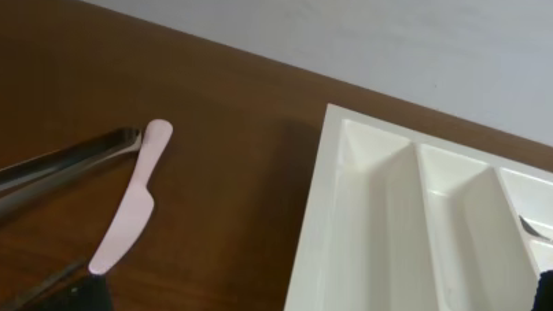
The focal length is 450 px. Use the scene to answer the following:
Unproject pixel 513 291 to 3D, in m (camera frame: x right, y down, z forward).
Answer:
(0.175, 0.100, 0.313)

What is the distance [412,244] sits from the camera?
0.326 metres

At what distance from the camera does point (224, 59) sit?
58.6 cm

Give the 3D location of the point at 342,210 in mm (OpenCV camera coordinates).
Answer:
(58, 47, 385)

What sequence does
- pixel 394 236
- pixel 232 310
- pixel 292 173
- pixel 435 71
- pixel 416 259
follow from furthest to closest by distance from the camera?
pixel 435 71, pixel 292 173, pixel 394 236, pixel 416 259, pixel 232 310

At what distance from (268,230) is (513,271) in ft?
0.624

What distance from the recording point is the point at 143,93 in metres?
0.470

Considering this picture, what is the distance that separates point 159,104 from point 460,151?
0.302 metres

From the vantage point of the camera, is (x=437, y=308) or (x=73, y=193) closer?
(x=437, y=308)

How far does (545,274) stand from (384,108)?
509 mm

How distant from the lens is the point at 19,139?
37.4 centimetres

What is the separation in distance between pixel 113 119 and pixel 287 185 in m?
0.170

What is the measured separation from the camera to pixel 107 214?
328 mm

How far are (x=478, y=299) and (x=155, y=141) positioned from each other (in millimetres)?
294

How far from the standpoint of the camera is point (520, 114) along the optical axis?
0.603 m

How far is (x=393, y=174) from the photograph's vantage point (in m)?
0.423

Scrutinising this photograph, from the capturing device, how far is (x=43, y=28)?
53.7 cm

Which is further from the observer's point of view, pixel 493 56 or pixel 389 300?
pixel 493 56

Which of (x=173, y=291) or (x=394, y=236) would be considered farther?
(x=394, y=236)

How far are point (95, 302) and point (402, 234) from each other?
291 mm

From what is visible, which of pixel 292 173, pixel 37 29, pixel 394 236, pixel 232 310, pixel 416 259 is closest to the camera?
pixel 232 310

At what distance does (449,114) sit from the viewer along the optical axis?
0.616 meters

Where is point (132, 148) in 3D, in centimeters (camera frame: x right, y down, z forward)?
(-11.8, -0.6, 38.6)
